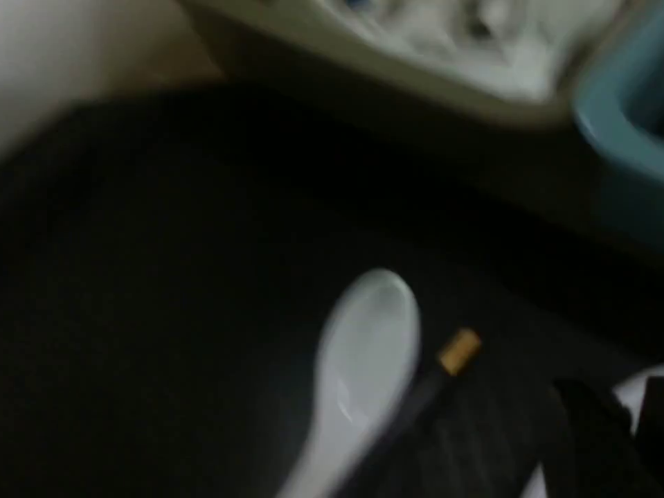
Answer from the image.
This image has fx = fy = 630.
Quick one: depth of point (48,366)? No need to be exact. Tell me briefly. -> About 29 cm.
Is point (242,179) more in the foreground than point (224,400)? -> No.
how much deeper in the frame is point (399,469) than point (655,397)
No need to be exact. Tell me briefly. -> Just about 15 cm.
